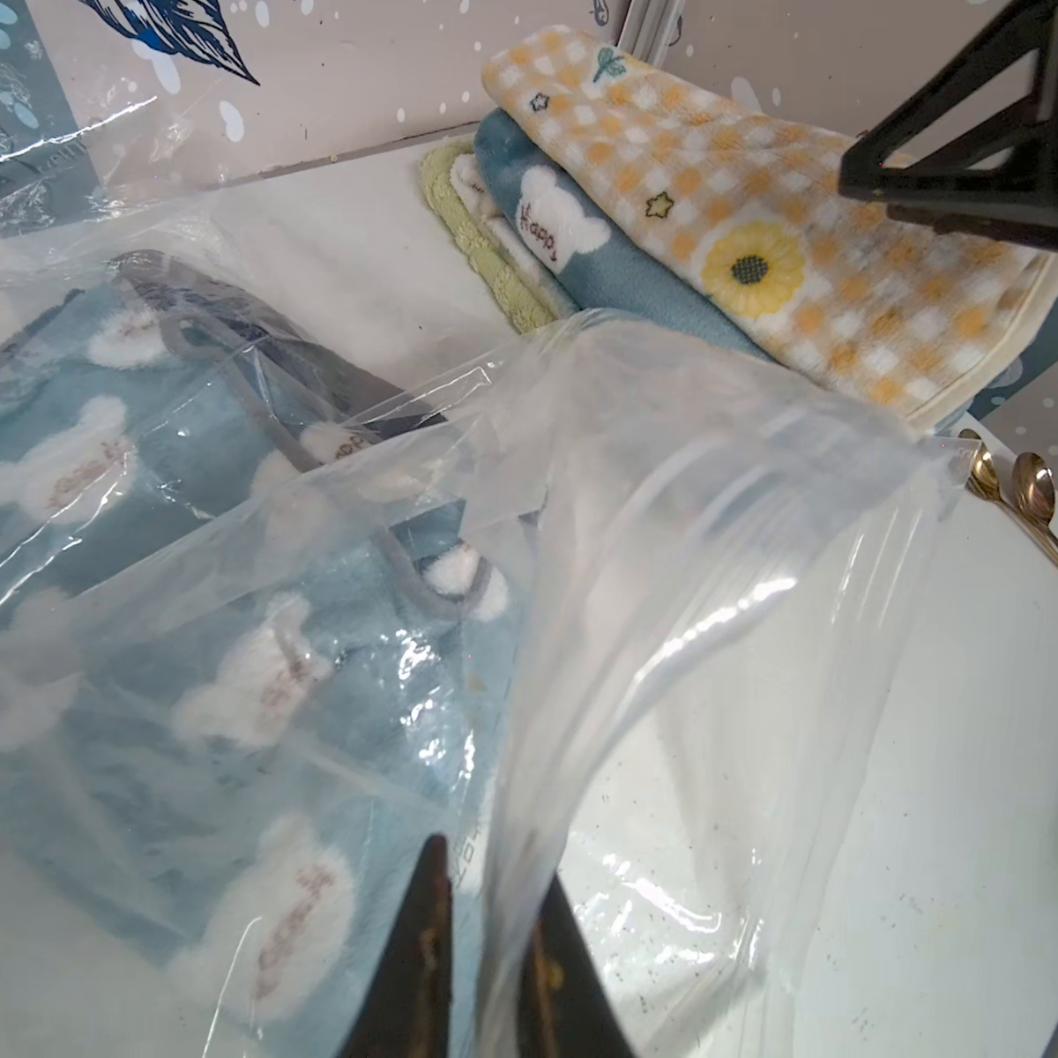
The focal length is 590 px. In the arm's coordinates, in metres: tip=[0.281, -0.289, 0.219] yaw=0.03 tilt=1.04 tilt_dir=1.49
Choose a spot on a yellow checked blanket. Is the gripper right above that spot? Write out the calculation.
Yellow checked blanket: pixel (807, 264)
Where the gripper would land: (392, 896)
Gap right in the picture ≈ 0.190 m
Gap up in the picture ≈ 0.265 m
Picture right, in the arm's axes = (cos(yaw), sin(yaw)) = (cos(0.03), sin(0.03)) = (1.000, 0.030)
Picture up, in the arm's axes = (-sin(yaw), cos(yaw)) = (-0.030, 1.000)
Move = gap right · picture right + gap up · picture up = 0.190 · (1.000, 0.030) + 0.265 · (-0.030, 1.000) = (0.182, 0.271) m
New position = tip + move = (0.281, -0.289) + (0.182, 0.271) = (0.463, -0.018) m
Length of the move = √(0.182² + 0.271²) = 0.326 m
Lined up (within 0.02 m)? 0.326 ≥ 0.02, so no
